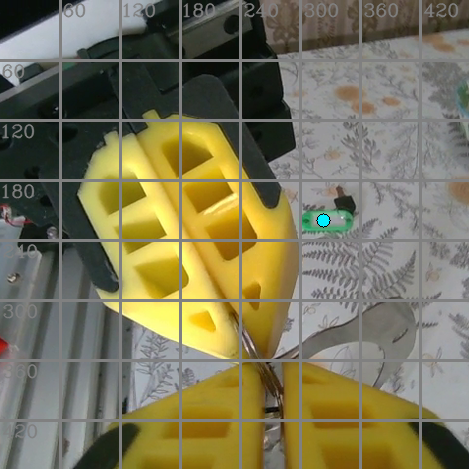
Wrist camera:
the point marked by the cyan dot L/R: Right
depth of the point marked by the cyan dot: 35 cm
